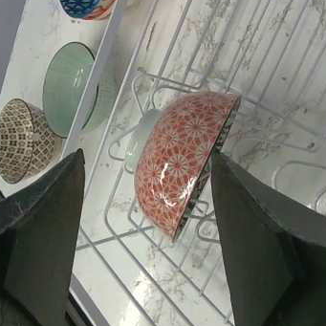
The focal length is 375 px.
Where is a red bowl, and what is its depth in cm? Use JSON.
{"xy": [186, 161], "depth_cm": 22.2}
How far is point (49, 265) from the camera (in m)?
0.096
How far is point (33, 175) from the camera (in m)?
0.509
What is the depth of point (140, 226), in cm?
40.8
